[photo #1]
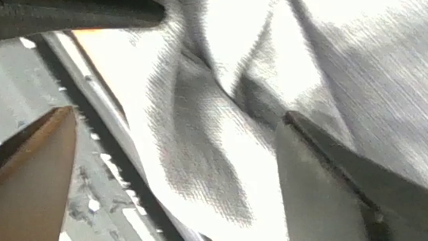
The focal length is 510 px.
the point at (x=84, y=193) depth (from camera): 30.9cm
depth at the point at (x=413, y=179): 15.9cm
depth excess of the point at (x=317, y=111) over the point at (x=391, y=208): 8.2cm
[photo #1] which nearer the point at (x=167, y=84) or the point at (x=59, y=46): the point at (x=167, y=84)
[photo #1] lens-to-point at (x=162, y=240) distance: 28.5cm
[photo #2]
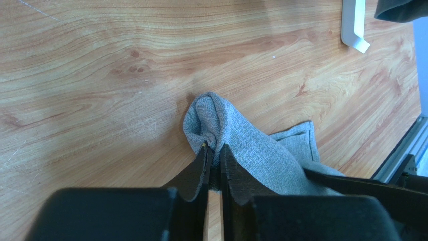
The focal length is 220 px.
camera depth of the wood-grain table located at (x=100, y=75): 13.8cm
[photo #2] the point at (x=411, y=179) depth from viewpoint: 43.0cm
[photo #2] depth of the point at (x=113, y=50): 14.2cm
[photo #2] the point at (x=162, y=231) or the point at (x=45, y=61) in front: the point at (x=162, y=231)
